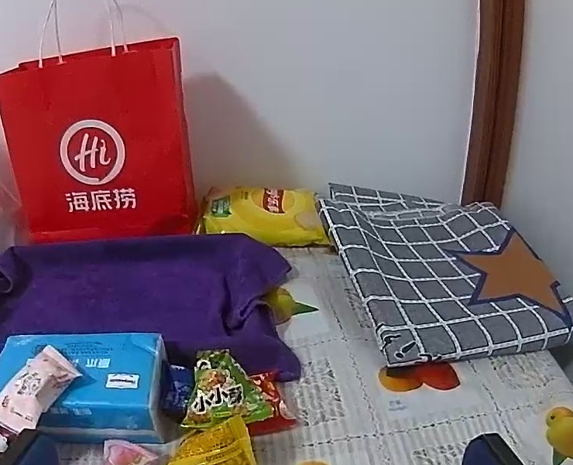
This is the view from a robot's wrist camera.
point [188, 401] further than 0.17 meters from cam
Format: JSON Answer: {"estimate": true}
